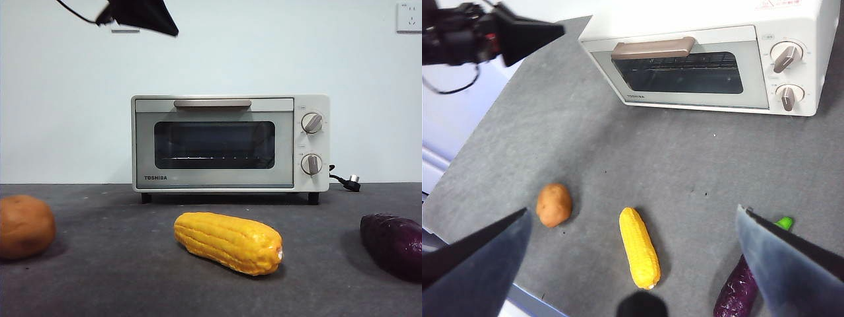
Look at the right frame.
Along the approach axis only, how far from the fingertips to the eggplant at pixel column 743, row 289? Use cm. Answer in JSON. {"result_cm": 16.5}
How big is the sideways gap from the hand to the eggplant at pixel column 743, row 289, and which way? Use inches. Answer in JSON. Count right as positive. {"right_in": 5.1}
